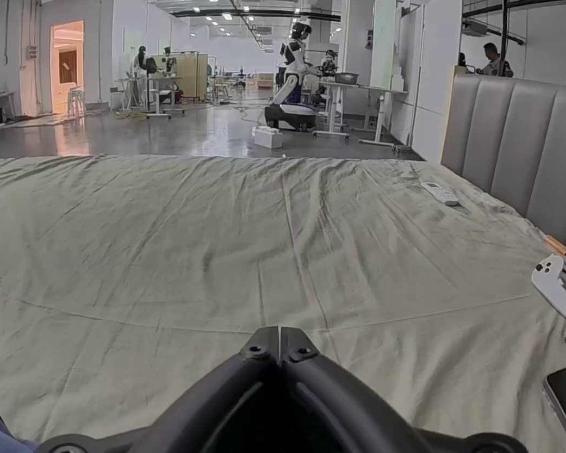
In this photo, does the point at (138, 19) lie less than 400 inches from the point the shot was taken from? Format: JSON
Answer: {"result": true}
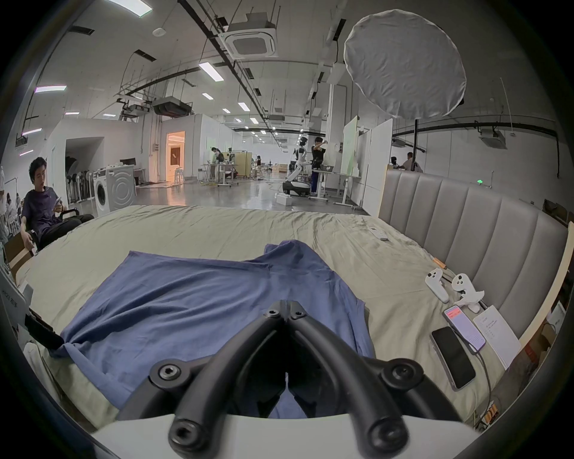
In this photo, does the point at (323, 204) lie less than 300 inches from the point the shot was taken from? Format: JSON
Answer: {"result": true}
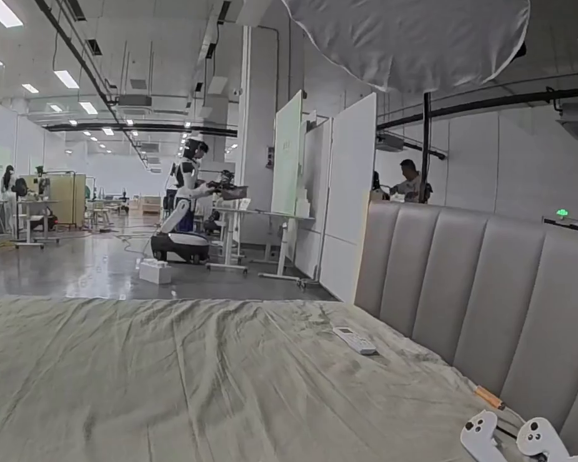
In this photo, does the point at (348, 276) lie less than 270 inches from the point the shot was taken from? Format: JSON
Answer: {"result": true}
